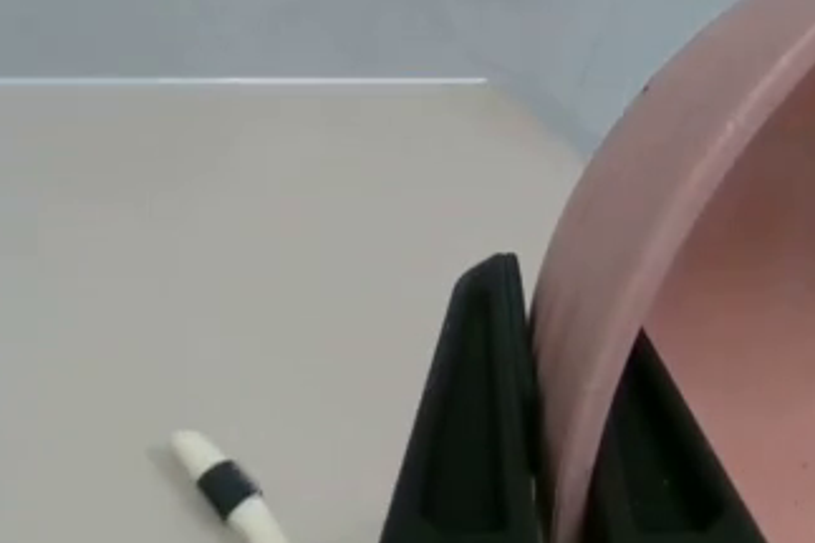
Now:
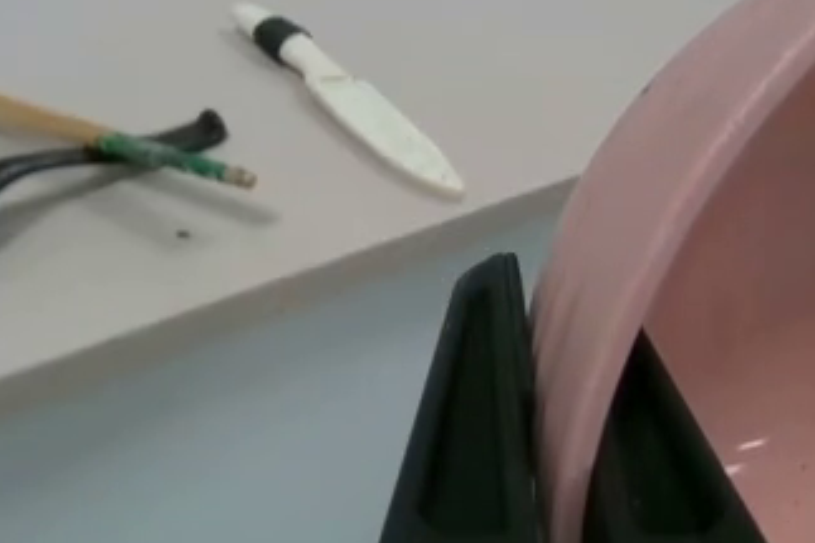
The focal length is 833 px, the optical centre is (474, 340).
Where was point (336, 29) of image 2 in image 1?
[276, 433]
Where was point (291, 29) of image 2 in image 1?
[245, 488]
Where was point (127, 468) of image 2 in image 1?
out of view
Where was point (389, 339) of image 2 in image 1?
out of view
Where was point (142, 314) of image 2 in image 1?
out of view
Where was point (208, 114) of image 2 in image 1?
out of view
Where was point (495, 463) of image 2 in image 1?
on the gripper
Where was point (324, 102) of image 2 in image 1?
out of view
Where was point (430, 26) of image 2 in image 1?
[374, 438]
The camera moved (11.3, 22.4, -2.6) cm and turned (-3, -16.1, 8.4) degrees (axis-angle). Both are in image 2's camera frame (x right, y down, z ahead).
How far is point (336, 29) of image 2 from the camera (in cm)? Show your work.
Match in image 1: (276, 433)
Lens distortion: small
Corrected for the turn = (276, 433) rotated by (3, 16.1, -8.4) degrees = (525, 397)
Parallax in y = 397 - 29 = 368 px
Pixels from centre = 397 - 340 = 57 px
Depth = (focal length × move down - pixels from centre × move ahead) / parallax = (833 × 22.4 - 57 × (-2.6)) / 368 = (18659.2 - (-148.2)) / 368 = 18807.4 / 368 = 51.1 cm
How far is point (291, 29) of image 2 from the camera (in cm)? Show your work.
Match in image 1: (245, 488)
Lens distortion: small
Corrected for the turn = (245, 488) rotated by (3, 16.1, -8.4) degrees = (504, 453)
Parallax in y = 453 - 29 = 424 px
Pixels from centre = 453 - 340 = 113 px
Depth = (focal length × move down - pixels from centre × move ahead) / parallax = (833 × 22.4 - 113 × (-2.6)) / 424 = (18659.2 - (-293.8)) / 424 = 18953 / 424 = 44.7 cm
